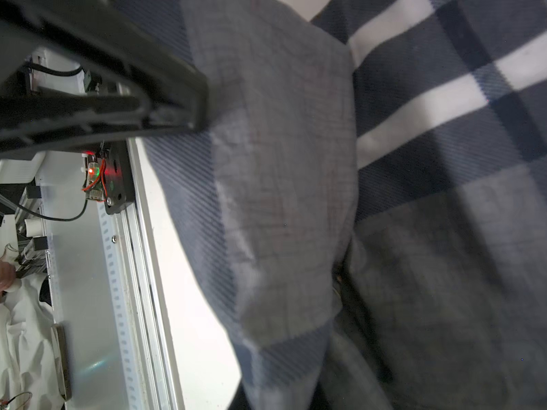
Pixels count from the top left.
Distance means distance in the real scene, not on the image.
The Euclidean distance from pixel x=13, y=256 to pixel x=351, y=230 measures 42.0 inches.
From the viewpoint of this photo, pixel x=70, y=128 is 2.6 inches away.
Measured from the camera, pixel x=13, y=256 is 28.4 inches away.
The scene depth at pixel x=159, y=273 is 9.7 inches.
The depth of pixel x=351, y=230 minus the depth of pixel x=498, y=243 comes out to 1.3 inches.
